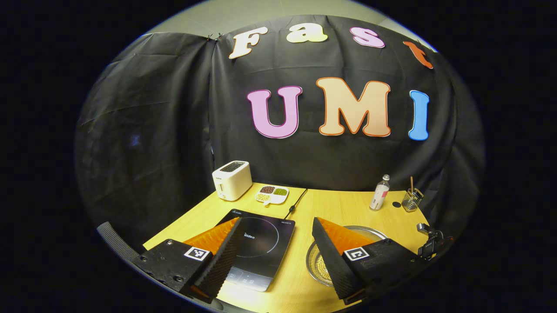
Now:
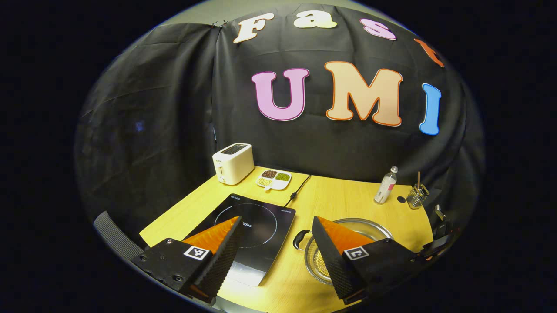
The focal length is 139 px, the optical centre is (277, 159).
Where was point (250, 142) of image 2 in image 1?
[248, 159]
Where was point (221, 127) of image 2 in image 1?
[218, 145]
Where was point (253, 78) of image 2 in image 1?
[249, 96]
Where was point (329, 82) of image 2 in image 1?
[320, 99]
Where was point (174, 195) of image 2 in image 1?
[174, 210]
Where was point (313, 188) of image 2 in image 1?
[310, 201]
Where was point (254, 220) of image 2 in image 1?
[256, 232]
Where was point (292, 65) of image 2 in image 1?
[285, 83]
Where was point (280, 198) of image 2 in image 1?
[279, 211]
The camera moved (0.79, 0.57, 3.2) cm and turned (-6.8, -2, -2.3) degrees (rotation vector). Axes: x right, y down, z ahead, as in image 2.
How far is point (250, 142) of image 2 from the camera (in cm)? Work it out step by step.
Same point in image 1: (248, 159)
Lens distortion: small
Corrected for the turn = (248, 159) rotated by (6.8, 2, 2.3) degrees = (253, 141)
Parallax in x = 253 - 250 = 3 px, too small to triangulate
Depth by eye: about 71.0 cm
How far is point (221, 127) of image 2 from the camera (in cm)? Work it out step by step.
Same point in image 1: (218, 145)
Lens distortion: too large to triangulate
Depth by eye: about 76.3 cm
